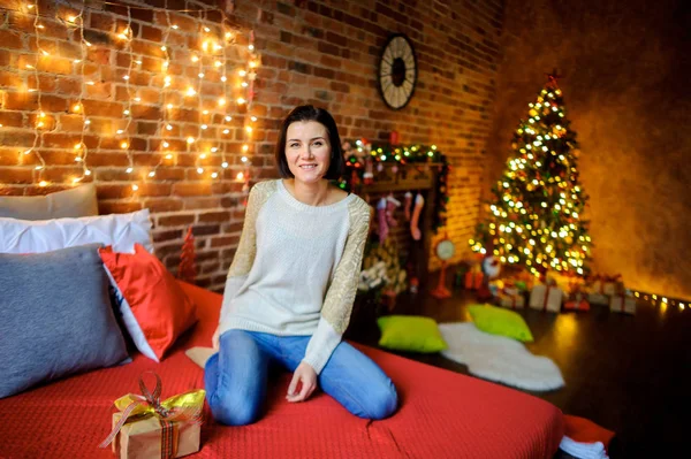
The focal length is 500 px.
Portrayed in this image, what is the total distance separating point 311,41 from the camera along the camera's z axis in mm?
3213

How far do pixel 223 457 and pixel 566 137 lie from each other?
4144 mm

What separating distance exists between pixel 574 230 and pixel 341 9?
277 centimetres

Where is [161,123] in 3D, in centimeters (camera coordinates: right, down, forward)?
(-89, -52, 245)

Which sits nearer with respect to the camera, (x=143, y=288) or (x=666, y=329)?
(x=143, y=288)

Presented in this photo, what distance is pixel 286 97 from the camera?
10.1ft

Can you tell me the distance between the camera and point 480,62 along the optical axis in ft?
17.7

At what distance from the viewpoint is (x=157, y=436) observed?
3.84 feet

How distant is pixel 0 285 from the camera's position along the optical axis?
56.3 inches

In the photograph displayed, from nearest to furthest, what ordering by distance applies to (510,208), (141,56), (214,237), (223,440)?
(223,440) < (141,56) < (214,237) < (510,208)

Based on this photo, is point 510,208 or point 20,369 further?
point 510,208

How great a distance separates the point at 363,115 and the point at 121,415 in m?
3.01

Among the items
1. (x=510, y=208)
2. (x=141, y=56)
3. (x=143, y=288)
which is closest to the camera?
(x=143, y=288)

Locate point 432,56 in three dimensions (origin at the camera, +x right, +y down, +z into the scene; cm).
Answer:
(79, -157, 457)

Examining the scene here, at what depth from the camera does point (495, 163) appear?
5820mm

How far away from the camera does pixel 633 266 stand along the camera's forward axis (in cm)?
501

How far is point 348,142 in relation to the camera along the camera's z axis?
11.9ft

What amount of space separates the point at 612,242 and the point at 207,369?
471 centimetres

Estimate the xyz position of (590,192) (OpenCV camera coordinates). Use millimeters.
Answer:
(2536, -382, 5211)

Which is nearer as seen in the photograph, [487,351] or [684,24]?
[487,351]

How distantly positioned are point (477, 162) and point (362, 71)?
2.45 metres

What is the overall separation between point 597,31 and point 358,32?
9.53 ft

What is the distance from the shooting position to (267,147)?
9.98ft
